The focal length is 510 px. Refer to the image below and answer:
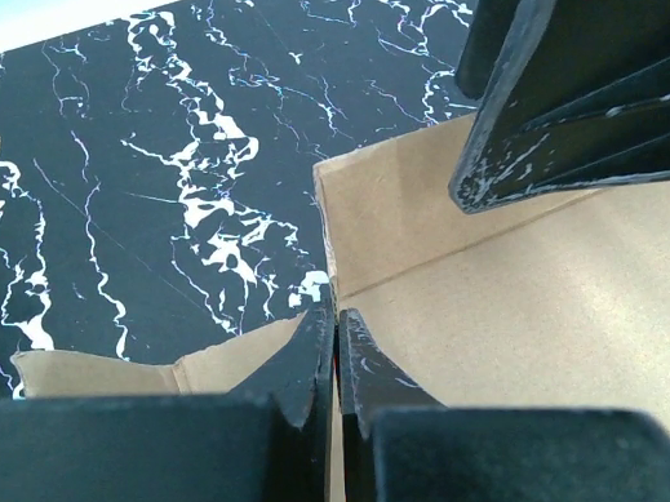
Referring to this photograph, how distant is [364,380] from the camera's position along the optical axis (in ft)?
0.302

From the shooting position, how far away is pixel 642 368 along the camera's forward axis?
19.9 centimetres

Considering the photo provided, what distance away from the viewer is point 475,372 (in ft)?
0.653

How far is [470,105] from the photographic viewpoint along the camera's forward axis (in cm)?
31.8

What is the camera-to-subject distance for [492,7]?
0.170 m

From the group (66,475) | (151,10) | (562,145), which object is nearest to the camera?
(66,475)

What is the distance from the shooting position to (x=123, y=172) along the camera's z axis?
0.305 m

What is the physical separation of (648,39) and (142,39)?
1.246 ft

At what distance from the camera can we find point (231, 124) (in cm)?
32.4

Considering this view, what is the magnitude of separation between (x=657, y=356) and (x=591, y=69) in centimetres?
14.2

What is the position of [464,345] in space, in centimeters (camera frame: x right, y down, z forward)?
(5.2, 3.8, 20.3)

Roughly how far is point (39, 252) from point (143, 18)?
237 millimetres

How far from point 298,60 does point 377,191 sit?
0.709 ft

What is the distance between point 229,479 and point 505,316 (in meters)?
0.192

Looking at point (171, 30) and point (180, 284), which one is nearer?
point (180, 284)

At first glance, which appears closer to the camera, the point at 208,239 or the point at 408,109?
the point at 208,239

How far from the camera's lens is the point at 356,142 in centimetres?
30.4

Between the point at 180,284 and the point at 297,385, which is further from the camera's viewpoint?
the point at 180,284

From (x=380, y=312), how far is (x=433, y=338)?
0.024 m

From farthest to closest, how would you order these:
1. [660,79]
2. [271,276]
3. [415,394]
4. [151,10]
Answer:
[151,10] → [271,276] → [660,79] → [415,394]

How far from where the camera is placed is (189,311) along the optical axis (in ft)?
0.798

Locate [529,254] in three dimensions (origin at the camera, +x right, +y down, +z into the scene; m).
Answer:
(0.087, 0.002, 0.221)

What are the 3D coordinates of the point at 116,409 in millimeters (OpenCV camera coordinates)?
(-15, 11, 34)
